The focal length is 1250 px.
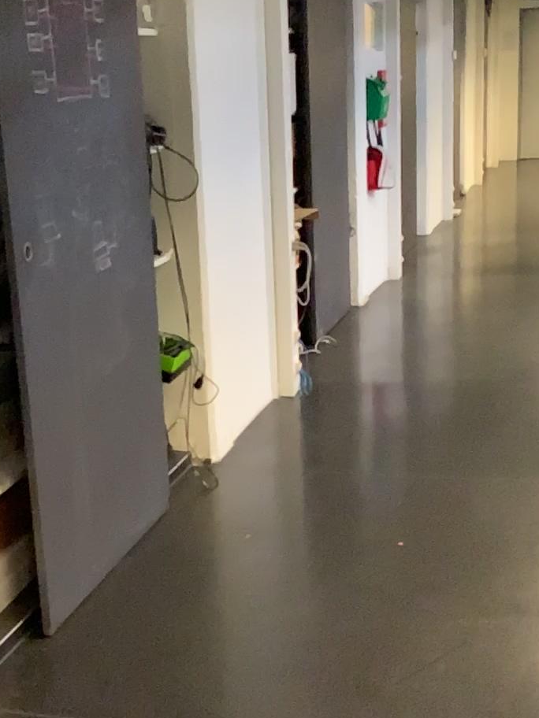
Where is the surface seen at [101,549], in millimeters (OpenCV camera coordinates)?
(-519, 587, 3824)

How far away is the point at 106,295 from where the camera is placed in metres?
3.85

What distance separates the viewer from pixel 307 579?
373 cm

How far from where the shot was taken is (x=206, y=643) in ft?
10.9

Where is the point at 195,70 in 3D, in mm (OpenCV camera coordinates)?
(-277, -1069, 4684)

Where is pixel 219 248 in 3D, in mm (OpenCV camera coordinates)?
(-197, -430, 4874)

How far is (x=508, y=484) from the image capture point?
14.7 ft

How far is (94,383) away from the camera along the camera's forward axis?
12.3ft

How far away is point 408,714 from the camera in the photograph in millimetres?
2924

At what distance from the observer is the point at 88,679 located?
124 inches

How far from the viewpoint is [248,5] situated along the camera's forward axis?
503 cm

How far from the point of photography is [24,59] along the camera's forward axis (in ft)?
10.7
